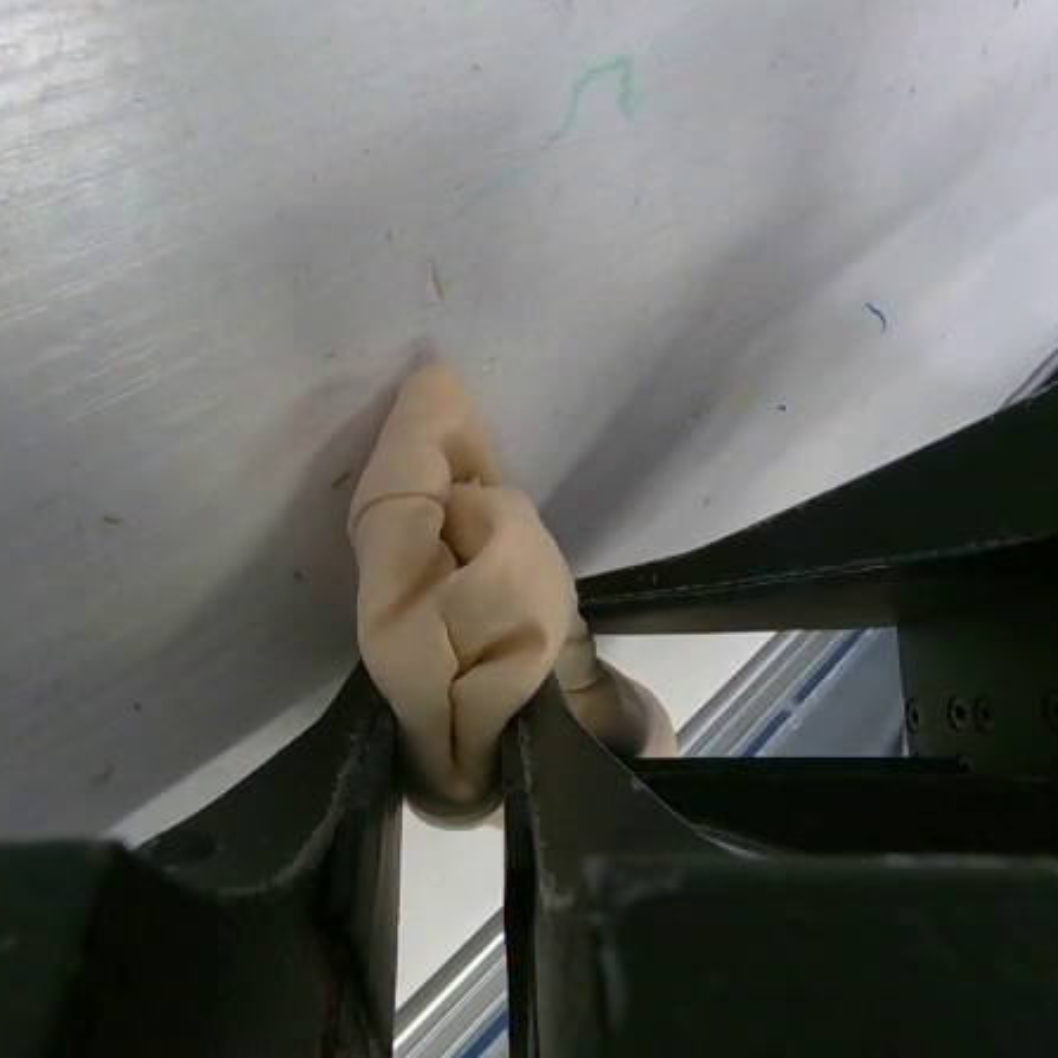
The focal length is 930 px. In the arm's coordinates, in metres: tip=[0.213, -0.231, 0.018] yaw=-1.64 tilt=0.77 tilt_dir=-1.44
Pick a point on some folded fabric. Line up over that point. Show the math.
Folded fabric: pixel (453, 573)
Where the gripper would land: (413, 605)
Error right in the image ≈ -0.012 m, ignoring height (the point only appears right of the landing spot because of the viewpoint)
Error up in the image ≈ 0.035 m
Image right, in the arm's axes = (cos(yaw), sin(yaw)) = (cos(-1.64), sin(-1.64)) = (-0.069, -0.998)
Image up, in the arm's axes = (-sin(yaw), cos(yaw)) = (0.998, -0.069)
Move = error right × image right + error up × image up = -0.012 × (-0.069, -0.998) + 0.035 × (0.998, -0.069) = (0.036, 0.010) m
Target = tip + move = (0.213, -0.231) + (0.036, 0.010) = (0.249, -0.221) m
Distance to move = √(0.036² + 0.010²) = 0.037 m
Lined up to begin with (within 0.02 m)? 0.037 ≥ 0.02, so no
